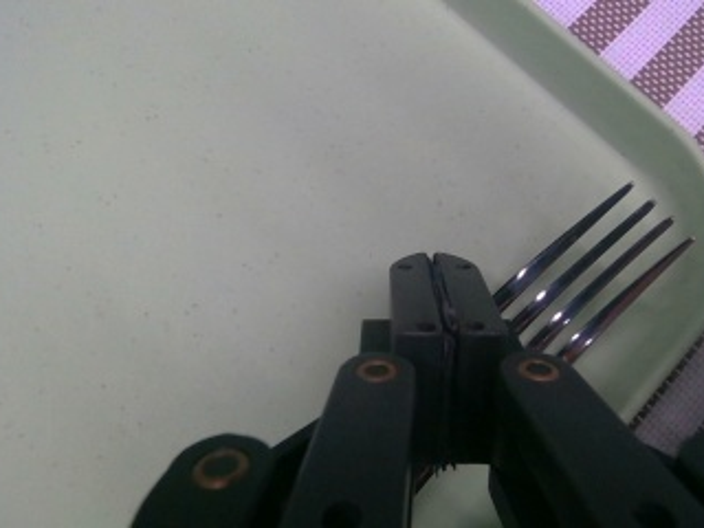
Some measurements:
- distance camera the spot at (56, 267)
- ~12.1cm.
- Taking depth into account, what's the distance between the spot at (379, 366) and the spot at (80, 364)?
- ~8.1cm.
- the tines at pixel (577, 269) vs the spot at (379, 366), which is further away
- The tines at pixel (577, 269).
